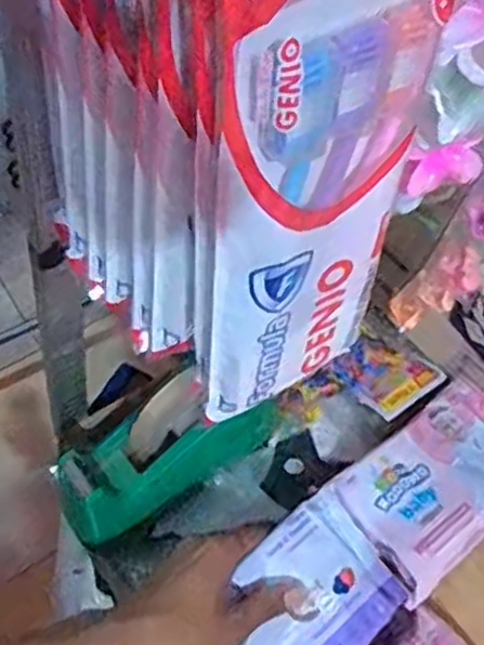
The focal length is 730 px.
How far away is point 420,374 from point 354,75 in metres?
0.486

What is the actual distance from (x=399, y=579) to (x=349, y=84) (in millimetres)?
434

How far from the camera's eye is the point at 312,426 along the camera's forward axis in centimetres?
68.1

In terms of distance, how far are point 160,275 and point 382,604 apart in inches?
13.50

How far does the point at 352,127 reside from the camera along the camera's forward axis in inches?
9.95

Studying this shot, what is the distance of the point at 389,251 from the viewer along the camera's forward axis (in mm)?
632

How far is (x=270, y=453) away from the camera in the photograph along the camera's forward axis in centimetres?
66.3

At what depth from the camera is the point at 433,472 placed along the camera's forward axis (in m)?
0.619

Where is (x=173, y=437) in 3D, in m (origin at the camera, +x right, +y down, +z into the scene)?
(-0.056, 0.087, 0.596)

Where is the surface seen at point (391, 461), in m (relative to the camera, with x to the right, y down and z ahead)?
(0.116, 0.105, 0.622)

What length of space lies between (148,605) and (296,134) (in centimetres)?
37.2

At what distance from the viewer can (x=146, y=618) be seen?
0.498 metres

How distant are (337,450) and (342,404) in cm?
4.7

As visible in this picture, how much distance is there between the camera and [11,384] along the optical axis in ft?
5.077

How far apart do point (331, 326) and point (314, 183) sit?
0.328 ft

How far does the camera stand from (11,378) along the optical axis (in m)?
1.558

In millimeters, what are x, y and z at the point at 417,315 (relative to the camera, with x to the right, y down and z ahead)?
(138, -10, 609)

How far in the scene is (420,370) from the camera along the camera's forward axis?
27.13 inches
